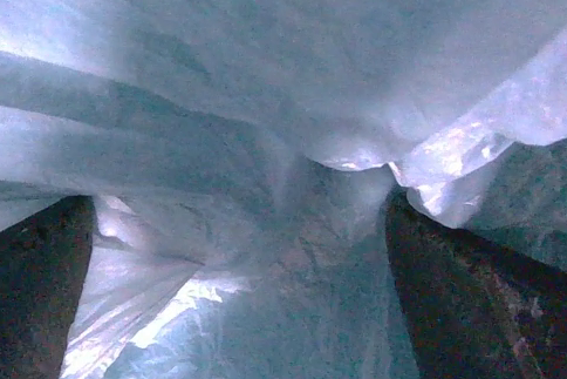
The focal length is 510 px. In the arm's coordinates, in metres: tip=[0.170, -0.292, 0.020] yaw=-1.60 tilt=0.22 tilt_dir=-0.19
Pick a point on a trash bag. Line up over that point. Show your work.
Trash bag: at (166, 32)
Where the gripper would land: (238, 196)
Error right in the picture ≈ -0.014 m
Error up in the picture ≈ 0.060 m
Picture right, in the arm's axes = (cos(yaw), sin(yaw)) = (cos(-1.60), sin(-1.60)) = (-0.029, -1.000)
Picture up, in the arm's axes = (-sin(yaw), cos(yaw)) = (1.000, -0.029)
Move = error right · picture right + error up · picture up = -0.014 · (-0.029, -1.000) + 0.060 · (1.000, -0.029) = (0.060, 0.012) m
Goal = tip + move = (0.170, -0.292) + (0.060, 0.012) = (0.230, -0.280) m
Distance to move = √(0.060² + 0.012²) = 0.061 m
Lined up to begin with (within 0.02 m)? 0.061 ≥ 0.02, so no
